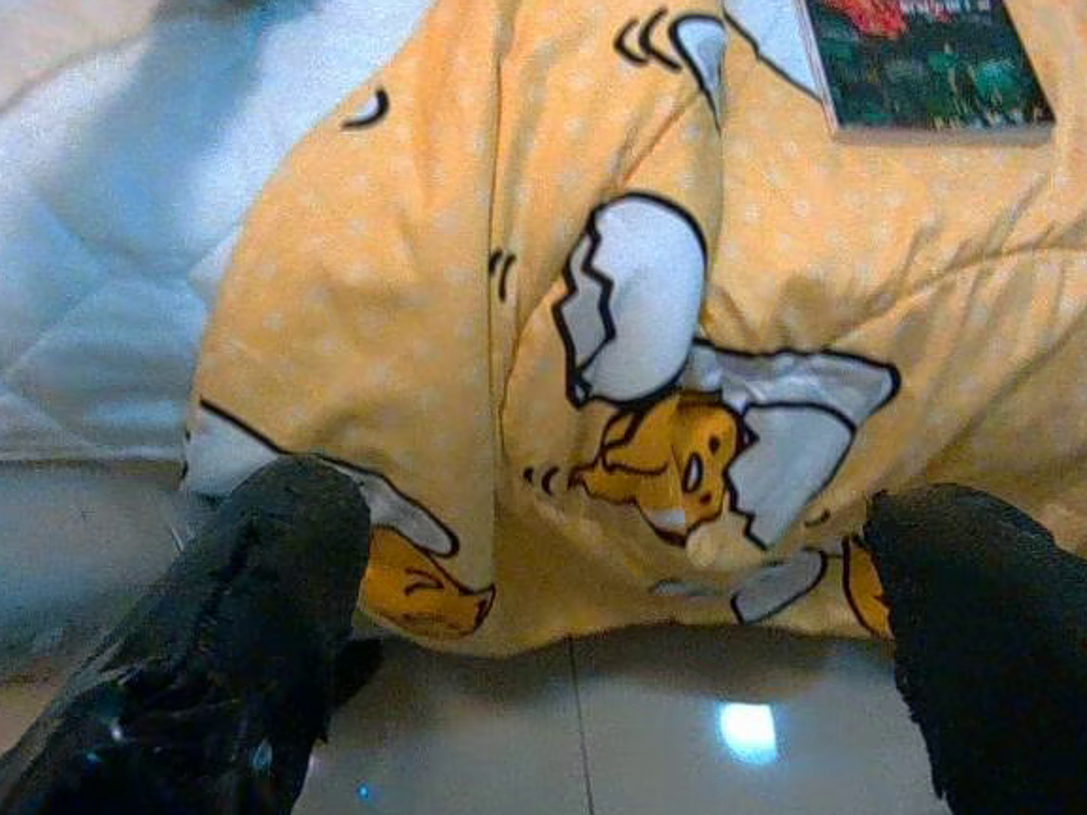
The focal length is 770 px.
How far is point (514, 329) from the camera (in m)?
0.402
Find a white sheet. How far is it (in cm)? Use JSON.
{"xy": [131, 119], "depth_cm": 41.6}
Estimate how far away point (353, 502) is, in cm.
9.9
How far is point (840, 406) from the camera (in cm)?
45.5
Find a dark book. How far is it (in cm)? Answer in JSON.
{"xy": [918, 63], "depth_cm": 47.0}
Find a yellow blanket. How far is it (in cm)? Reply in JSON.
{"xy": [616, 331], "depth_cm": 39.9}
